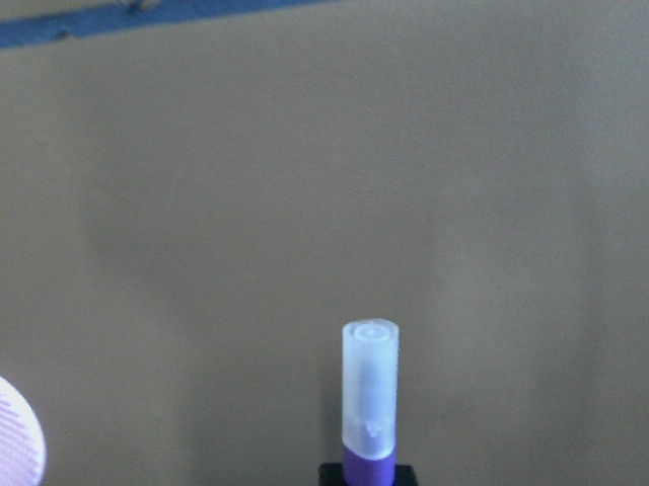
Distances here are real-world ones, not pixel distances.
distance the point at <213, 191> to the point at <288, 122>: 0.04 m
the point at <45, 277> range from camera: 0.20 m
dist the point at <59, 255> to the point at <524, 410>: 0.20 m
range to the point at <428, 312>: 0.19 m
